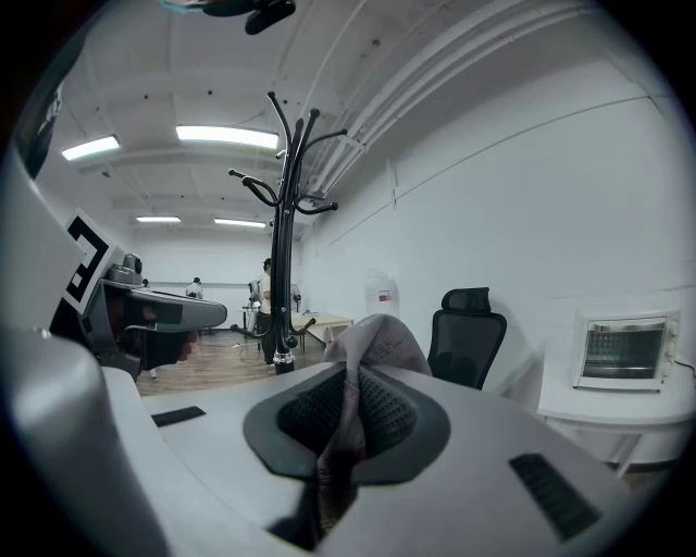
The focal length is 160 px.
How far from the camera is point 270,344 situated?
264.6cm

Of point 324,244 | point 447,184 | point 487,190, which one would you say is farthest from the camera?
point 324,244

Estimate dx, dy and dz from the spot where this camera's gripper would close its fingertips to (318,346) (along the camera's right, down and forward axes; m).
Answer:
(-0.791, 1.450, 3.562)

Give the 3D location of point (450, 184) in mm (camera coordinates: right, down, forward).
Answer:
(846, -842, 1171)

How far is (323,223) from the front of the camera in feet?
12.35

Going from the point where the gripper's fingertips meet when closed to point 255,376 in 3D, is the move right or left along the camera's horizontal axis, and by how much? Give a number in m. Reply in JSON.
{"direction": "left", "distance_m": 1.557}

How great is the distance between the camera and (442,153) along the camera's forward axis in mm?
1204

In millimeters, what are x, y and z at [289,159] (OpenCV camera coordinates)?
(-183, -362, 402)

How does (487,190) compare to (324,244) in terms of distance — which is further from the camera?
(324,244)

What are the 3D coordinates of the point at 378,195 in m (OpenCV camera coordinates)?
(0.356, -1.158, 2.028)

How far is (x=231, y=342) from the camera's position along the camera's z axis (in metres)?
3.74

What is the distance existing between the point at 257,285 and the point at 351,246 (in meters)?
1.72

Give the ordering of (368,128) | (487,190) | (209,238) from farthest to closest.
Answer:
(209,238), (368,128), (487,190)

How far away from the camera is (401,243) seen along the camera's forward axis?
5.555ft

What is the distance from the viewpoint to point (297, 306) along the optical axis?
4.99 m

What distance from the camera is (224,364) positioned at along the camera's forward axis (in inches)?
95.99

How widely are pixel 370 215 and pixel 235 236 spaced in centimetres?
484.3

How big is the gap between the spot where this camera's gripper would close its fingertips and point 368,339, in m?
0.02

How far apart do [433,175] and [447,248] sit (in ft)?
2.43

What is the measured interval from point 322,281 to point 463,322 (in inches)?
123.49

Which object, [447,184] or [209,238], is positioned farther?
[209,238]

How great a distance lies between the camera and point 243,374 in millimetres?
2224

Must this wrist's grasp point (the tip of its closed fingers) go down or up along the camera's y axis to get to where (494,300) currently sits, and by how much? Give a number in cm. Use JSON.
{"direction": "down", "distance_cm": 7.2}

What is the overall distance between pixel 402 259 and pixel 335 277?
168.0cm

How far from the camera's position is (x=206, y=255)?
4138 millimetres

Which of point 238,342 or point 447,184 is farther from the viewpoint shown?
point 238,342

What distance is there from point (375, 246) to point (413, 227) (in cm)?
62.4
